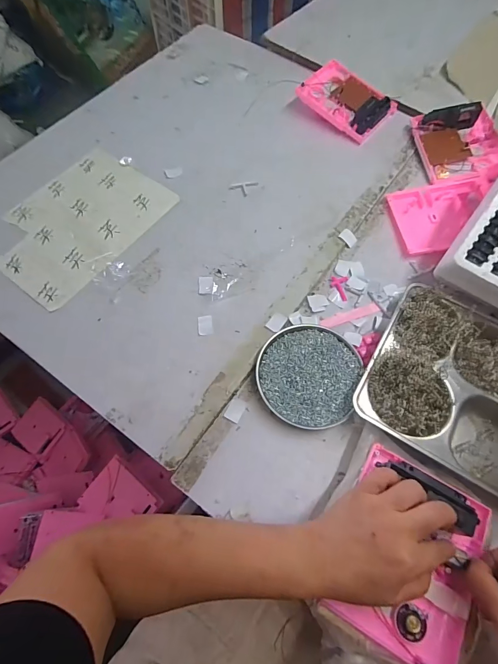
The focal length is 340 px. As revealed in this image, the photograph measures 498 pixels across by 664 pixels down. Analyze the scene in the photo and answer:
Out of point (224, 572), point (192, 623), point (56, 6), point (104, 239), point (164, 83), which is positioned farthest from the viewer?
point (56, 6)

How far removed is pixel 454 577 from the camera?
333 mm

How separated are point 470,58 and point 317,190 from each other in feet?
1.735

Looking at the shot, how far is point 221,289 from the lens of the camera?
1.657 feet

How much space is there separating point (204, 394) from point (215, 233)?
0.860 feet

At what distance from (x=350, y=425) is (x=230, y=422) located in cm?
15.2

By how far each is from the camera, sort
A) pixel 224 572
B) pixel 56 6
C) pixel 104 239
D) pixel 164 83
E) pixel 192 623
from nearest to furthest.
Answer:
pixel 224 572 < pixel 192 623 < pixel 104 239 < pixel 164 83 < pixel 56 6

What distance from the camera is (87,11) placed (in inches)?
57.98

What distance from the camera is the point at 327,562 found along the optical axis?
0.294m

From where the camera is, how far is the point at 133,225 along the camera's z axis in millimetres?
556

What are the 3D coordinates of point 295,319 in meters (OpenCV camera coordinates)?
(0.066, -0.017, 0.489)

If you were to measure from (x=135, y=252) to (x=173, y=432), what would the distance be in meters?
0.285

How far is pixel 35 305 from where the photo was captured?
49.4cm

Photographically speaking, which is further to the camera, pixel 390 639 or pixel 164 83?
pixel 164 83

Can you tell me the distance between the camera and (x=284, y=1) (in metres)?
1.384

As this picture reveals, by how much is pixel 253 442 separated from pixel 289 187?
16.85 inches

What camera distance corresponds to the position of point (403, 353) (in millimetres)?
429

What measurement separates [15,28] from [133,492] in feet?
7.129

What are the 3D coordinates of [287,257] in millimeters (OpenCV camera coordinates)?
(60, -116, 531)

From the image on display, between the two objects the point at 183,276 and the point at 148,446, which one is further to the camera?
the point at 183,276

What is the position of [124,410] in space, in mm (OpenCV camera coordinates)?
(-157, 99, 434)

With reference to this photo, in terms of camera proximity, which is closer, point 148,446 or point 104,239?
point 148,446

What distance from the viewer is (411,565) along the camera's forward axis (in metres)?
0.285
